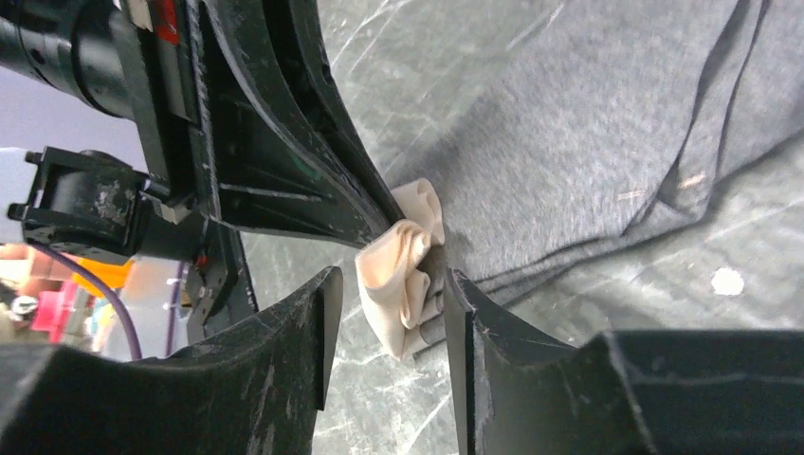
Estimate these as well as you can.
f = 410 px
[request] Which side of the frame should the grey cloth seen at <646, 97> be slid toward to align with the gripper?
a. right
b. left
[reply] b.
[request] Suppose the white fleck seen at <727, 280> doesn't move. Would the gripper need to move left to come in line with it?
a. No
b. Yes
[reply] a.
[request] is the grey cloth seen at <646, 97> down or up from the white fleck in the frame
a. up
b. down
[reply] a.
